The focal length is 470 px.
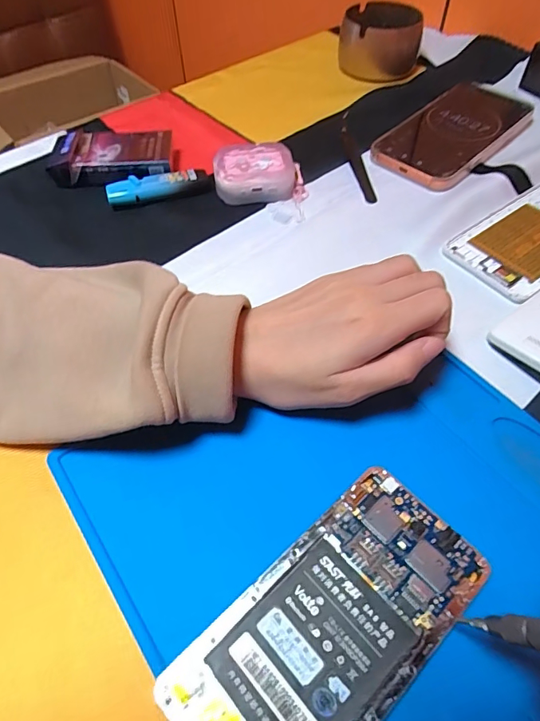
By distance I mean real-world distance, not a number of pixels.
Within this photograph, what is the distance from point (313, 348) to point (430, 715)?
0.530ft

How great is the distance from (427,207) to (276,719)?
1.141 ft

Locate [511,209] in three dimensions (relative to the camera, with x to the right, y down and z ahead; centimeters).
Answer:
(19.1, -11.9, 37.2)

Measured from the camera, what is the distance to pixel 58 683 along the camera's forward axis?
19.6 cm

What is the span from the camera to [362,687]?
0.191 metres

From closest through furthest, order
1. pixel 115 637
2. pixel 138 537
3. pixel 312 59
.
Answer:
pixel 115 637 → pixel 138 537 → pixel 312 59

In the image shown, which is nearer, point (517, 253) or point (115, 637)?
point (115, 637)

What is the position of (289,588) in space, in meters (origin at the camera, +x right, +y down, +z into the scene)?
(0.009, 0.103, 0.212)

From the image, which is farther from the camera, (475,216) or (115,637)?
(475,216)

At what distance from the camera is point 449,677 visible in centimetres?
19.7

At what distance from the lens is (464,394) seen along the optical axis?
274 millimetres

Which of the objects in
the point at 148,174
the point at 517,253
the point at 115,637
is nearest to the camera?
the point at 115,637

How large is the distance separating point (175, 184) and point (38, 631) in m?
0.321

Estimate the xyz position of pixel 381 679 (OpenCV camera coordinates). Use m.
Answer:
(0.045, 0.129, 0.193)

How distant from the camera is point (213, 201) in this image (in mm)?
387

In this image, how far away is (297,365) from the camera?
0.793ft

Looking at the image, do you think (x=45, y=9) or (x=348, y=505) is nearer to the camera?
(x=348, y=505)

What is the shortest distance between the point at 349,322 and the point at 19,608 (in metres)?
0.204

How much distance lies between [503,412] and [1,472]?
28.1cm

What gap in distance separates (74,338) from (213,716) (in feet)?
0.583

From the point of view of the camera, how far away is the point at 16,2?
3.218ft

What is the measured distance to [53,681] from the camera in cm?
19.7

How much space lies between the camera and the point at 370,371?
0.781 feet
